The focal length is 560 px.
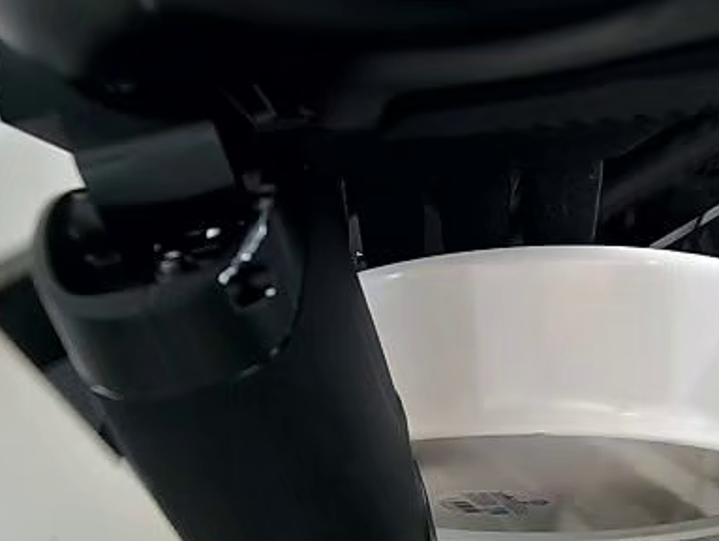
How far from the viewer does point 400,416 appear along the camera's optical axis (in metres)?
0.079

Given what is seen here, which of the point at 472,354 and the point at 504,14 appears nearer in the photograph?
the point at 504,14

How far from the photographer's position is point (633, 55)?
2.08 inches

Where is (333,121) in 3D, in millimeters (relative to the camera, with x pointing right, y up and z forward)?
(-3, 16, 62)

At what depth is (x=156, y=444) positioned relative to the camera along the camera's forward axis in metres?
0.062

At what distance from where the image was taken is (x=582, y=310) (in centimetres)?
9.6

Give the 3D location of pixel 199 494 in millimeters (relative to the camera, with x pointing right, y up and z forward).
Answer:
(-18, -26, 64)

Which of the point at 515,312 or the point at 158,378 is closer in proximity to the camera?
the point at 158,378

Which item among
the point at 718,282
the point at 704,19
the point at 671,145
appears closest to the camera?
the point at 704,19

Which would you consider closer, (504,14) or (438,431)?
(504,14)

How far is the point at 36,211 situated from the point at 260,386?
19.9 cm

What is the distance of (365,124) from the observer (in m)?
0.063

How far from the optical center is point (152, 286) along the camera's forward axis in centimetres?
5.5

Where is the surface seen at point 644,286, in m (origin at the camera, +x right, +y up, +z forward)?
(0.049, -0.003, 0.095)

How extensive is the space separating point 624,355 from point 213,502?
73mm

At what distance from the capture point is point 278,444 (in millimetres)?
61

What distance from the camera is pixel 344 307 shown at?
66mm

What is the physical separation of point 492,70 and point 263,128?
2.5cm

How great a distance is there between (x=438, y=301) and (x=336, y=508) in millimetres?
44

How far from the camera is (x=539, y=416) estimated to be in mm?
100

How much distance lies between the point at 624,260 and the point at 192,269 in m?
0.072

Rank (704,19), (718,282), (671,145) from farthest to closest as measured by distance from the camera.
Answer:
(671,145)
(718,282)
(704,19)

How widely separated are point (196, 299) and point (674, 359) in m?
0.085
